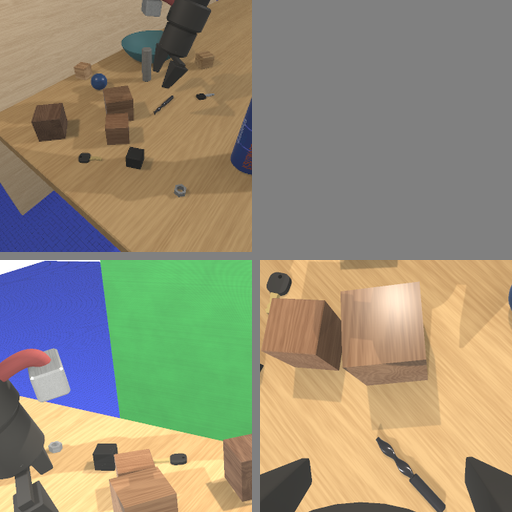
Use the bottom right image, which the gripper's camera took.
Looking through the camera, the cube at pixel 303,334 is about 16.9cm away.
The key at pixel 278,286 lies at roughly 23.0cm from the camera.
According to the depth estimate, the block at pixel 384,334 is 14.5cm from the camera.
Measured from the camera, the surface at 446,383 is 18.2cm away.
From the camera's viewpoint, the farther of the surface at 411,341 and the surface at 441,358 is the surface at 441,358.
